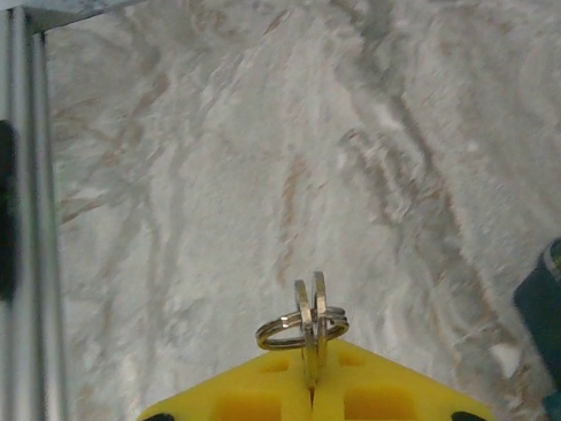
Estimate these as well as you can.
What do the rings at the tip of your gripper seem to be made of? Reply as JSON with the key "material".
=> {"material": "metal"}
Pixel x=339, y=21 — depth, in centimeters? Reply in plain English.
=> The camera is separated from pixel x=339, y=21 by 49.0 cm.
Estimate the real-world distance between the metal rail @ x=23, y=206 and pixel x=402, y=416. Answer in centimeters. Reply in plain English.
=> Measured point to point, the metal rail @ x=23, y=206 and pixel x=402, y=416 are 42.8 cm apart.
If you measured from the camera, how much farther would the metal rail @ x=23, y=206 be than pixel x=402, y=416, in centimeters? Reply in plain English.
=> Behind pixel x=402, y=416, at a greater camera distance, sits the metal rail @ x=23, y=206, by 34.5 cm.
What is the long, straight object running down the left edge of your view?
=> It is a grooved, silver-grey rail.
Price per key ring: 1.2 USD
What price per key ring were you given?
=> 1.2 USD
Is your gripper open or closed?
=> Your gripper is closed, or very nearly so.
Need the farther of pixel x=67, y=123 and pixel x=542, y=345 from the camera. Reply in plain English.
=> Between pixel x=67, y=123 and pixel x=542, y=345, the more distant from the lens is pixel x=67, y=123.
